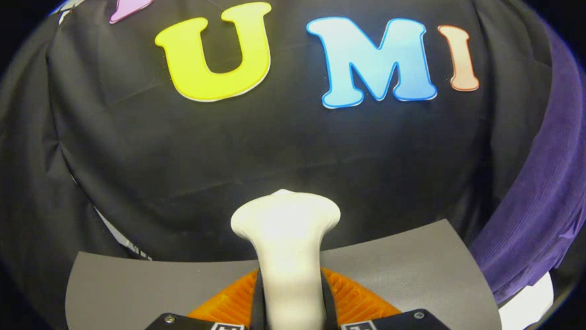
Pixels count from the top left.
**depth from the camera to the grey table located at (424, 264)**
around 15.1 centimeters

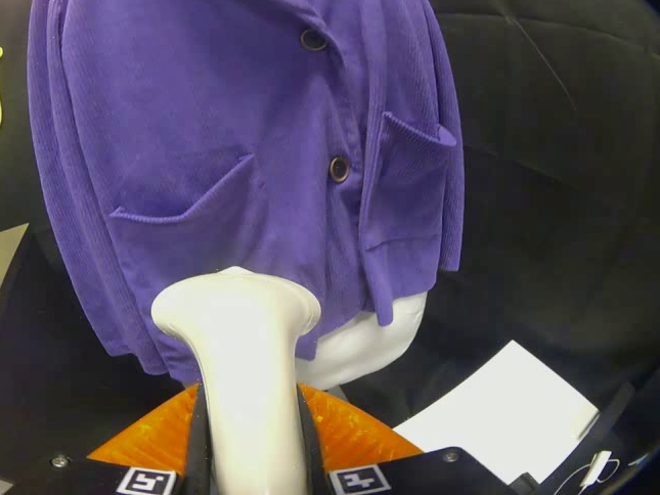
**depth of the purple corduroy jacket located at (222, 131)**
around 22.5 centimeters

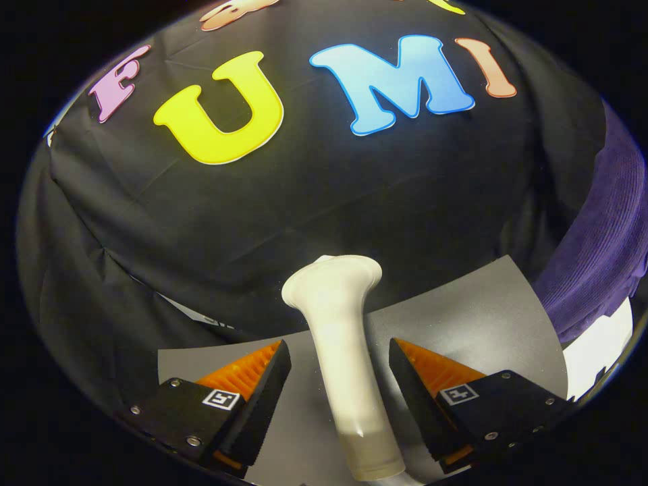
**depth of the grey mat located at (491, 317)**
around 14.2 centimeters

